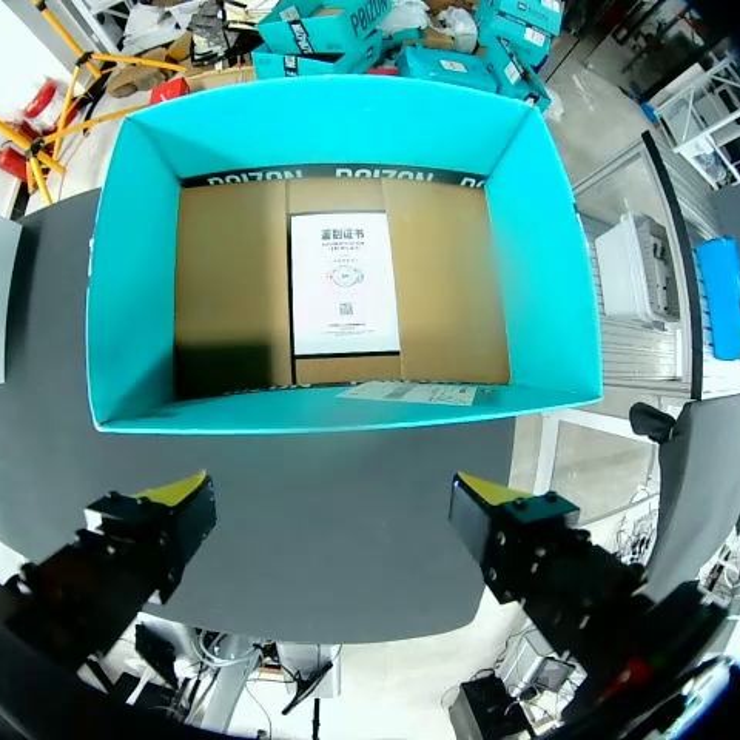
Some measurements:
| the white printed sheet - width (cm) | 11 |
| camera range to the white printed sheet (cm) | 35 |
